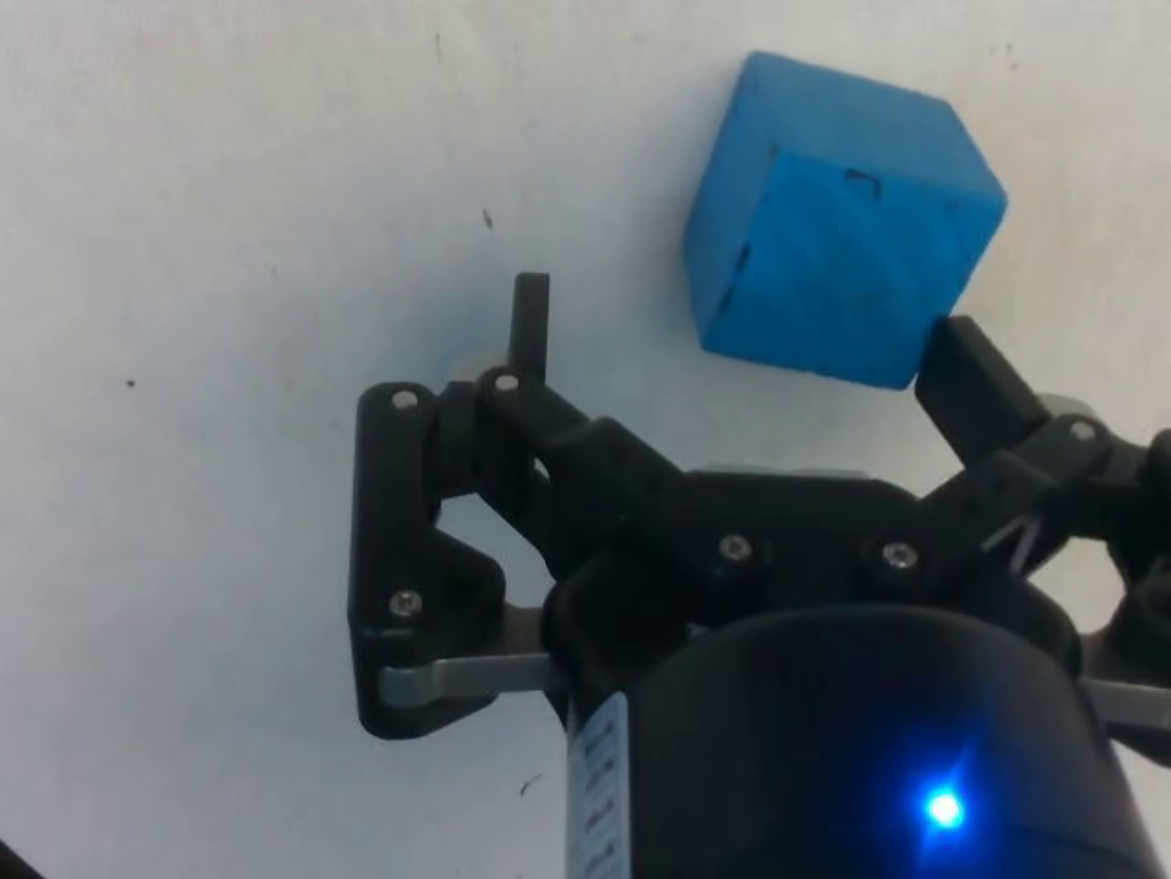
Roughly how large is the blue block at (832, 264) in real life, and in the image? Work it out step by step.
True span ≈ 6.6 cm
Edge pixels: (802, 370), (883, 85)
Apparent span = √((883 - 802)² + (370 - 85)²) = 296 px
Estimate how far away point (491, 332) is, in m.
0.30
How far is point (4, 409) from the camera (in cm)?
31.5
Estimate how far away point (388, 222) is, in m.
0.28
